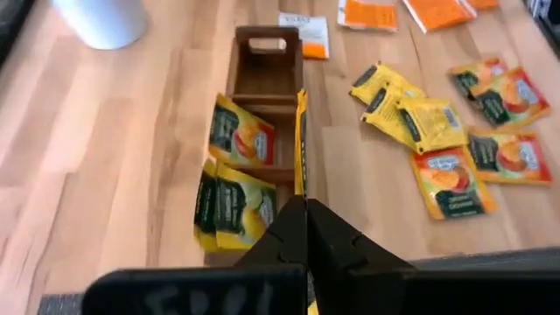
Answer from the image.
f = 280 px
Operator: the wooden tray seen at [267, 73] further than 0.6 m from cam
Yes or no?
Robot: No.
Operator: Along the viewing direction, how far away is the point at [279, 20]?
Robot: Approximately 0.405 m.
Operator: Work out how far the point at [458, 33] is from the camera's viewpoint.
Robot: Approximately 0.394 m.
Operator: How distant is the point at [121, 189] from the wooden tray seen at [267, 73]?
Robot: Approximately 0.216 m.
Operator: what depth is the point at [103, 93] at
Robot: Approximately 0.351 m.
